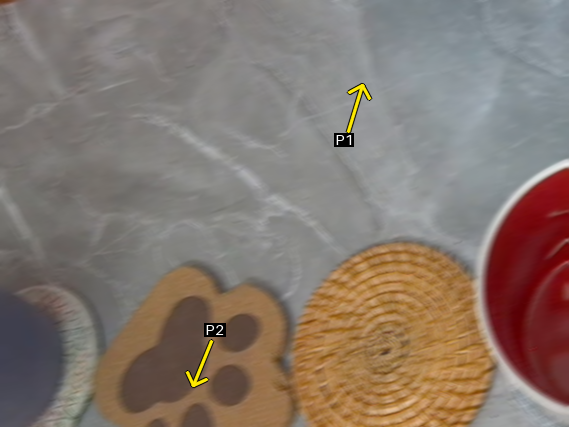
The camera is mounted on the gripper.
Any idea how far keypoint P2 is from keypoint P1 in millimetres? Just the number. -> 186
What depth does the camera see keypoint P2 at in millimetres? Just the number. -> 330
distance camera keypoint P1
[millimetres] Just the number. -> 359
